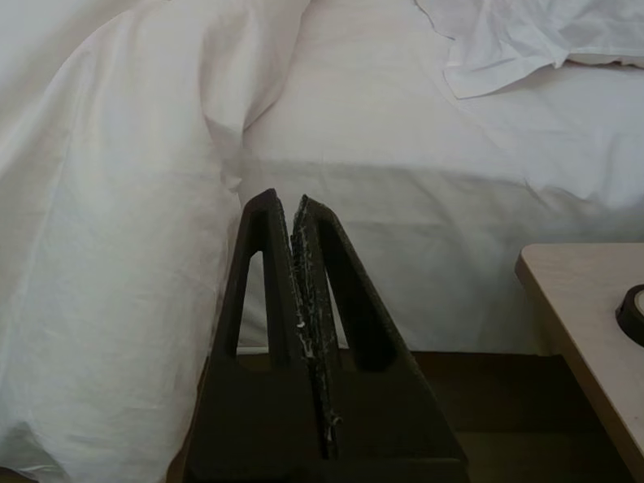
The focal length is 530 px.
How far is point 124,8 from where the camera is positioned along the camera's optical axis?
0.474 meters

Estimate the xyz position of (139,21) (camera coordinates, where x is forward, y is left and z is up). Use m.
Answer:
(0.469, 0.171, 0.206)

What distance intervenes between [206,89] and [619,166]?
391 millimetres

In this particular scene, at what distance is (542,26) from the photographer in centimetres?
55.9

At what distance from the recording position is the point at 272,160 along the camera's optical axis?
1.601ft

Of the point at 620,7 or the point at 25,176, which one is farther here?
the point at 620,7

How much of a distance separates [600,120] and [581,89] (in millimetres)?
52

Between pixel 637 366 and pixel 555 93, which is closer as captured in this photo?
pixel 637 366

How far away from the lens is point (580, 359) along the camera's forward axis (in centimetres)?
41.7

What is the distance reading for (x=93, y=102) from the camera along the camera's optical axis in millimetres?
413

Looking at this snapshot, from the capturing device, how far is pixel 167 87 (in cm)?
41.8

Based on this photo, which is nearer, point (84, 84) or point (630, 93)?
point (84, 84)

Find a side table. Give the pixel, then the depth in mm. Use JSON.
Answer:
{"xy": [609, 363], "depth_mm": 413}

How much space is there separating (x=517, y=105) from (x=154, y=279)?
39.7cm

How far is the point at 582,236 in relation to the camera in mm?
537

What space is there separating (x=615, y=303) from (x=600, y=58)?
289 mm

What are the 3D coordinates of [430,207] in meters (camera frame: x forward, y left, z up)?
(0.515, -0.101, 0.032)

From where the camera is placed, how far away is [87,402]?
363 millimetres

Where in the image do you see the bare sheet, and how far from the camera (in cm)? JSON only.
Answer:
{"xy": [463, 152], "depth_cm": 51.1}
